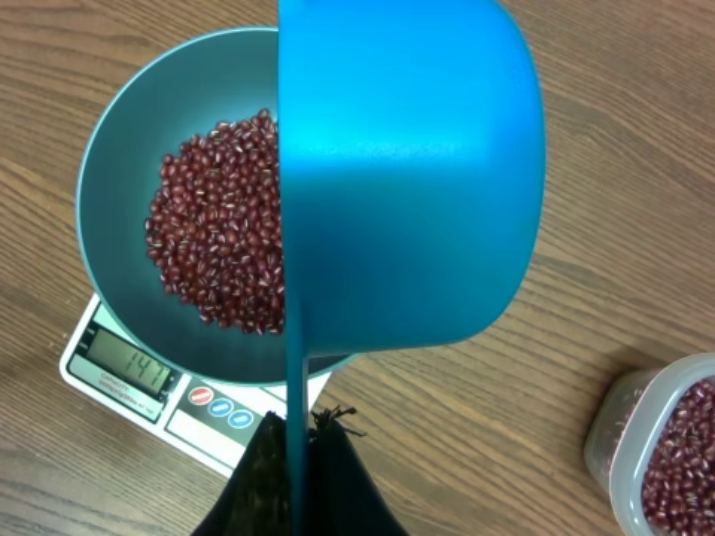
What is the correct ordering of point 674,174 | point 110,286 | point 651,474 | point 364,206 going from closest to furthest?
point 364,206, point 110,286, point 651,474, point 674,174

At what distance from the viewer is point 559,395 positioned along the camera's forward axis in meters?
0.331

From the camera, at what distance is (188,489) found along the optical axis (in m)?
0.306

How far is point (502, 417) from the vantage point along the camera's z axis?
327 millimetres

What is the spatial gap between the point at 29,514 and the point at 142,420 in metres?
0.103

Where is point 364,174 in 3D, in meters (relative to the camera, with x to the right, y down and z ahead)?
(0.001, -0.016, 0.083)

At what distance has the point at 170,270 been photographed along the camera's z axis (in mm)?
252

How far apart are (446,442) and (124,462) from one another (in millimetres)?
211

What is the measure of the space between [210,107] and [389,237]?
8.36 inches

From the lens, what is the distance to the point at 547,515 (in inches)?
12.85

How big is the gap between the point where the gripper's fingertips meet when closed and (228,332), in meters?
0.165

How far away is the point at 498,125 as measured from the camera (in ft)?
0.289

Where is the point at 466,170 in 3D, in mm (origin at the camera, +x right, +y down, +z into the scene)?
(19, -17, 87)

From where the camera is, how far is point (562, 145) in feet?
1.112

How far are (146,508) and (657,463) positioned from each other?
310 millimetres

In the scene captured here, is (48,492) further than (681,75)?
No

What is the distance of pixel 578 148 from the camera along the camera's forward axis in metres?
0.340

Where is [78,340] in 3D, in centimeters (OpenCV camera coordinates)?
(-17.5, 4.5, 28.8)

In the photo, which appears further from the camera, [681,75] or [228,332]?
[681,75]

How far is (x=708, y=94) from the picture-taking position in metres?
0.350

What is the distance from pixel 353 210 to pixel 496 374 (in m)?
0.272

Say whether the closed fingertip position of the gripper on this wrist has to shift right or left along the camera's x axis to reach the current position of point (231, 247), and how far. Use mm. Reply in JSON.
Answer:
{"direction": "left", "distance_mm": 59}

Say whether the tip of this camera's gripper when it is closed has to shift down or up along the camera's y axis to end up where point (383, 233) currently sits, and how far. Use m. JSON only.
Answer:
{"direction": "up", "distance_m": 0.041}

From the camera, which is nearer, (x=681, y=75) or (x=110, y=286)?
(x=110, y=286)

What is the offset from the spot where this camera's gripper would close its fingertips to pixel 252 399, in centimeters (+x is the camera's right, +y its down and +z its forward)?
(-5.6, 4.7, 19.8)

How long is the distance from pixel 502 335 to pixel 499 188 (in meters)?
0.257

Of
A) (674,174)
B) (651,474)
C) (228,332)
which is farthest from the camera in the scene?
(674,174)
